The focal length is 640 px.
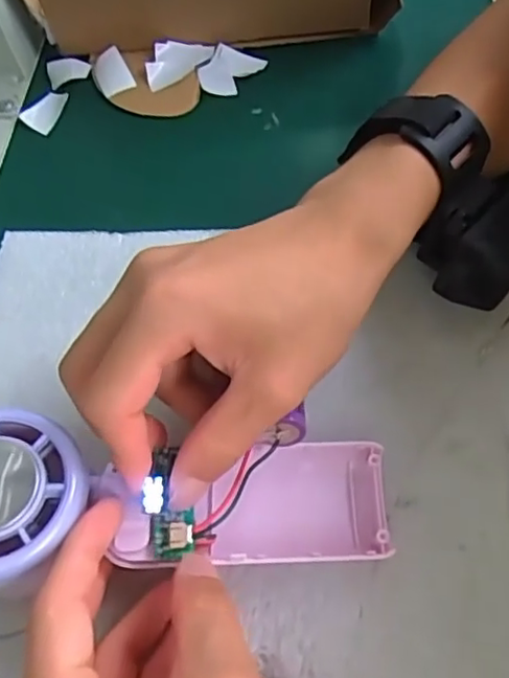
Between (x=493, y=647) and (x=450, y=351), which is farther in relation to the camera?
(x=450, y=351)

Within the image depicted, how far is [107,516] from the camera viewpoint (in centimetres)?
22.7

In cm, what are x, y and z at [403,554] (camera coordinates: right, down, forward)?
(5.8, 8.2, 25.2)

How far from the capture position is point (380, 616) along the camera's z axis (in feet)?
0.80

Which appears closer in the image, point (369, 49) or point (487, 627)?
point (487, 627)

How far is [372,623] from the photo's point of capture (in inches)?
9.59

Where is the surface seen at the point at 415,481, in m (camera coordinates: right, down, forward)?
(0.065, 0.057, 0.262)

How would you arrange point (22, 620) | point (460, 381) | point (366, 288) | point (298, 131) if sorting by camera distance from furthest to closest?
1. point (298, 131)
2. point (460, 381)
3. point (22, 620)
4. point (366, 288)

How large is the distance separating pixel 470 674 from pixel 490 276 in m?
0.15

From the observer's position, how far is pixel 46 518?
219mm

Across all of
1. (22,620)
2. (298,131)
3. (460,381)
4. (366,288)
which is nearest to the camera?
(366,288)

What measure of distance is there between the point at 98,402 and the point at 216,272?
5.5 centimetres

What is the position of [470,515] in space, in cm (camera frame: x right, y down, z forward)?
(8.5, 6.8, 25.4)

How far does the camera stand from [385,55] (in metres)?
0.40

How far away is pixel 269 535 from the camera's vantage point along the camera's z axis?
251mm

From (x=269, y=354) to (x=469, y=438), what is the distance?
4.16 inches

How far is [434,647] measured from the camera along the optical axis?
0.24 meters

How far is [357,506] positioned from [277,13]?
0.950 ft

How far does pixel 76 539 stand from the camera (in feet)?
0.71

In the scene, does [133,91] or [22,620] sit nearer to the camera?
[22,620]

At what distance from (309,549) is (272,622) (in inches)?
1.12

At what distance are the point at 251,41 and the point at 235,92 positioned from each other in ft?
0.14

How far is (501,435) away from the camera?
266mm
